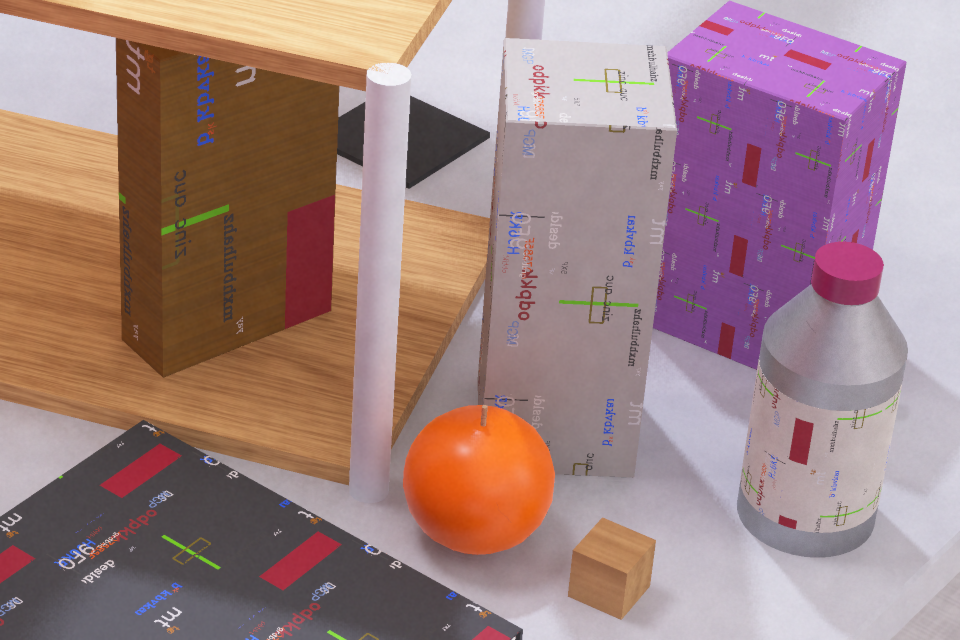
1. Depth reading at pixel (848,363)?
1157 millimetres
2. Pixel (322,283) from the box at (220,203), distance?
92 millimetres
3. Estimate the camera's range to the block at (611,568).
1160 millimetres
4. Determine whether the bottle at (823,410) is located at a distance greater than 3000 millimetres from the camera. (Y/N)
N
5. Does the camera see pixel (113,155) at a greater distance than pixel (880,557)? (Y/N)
Y
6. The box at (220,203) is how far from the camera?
1241 millimetres
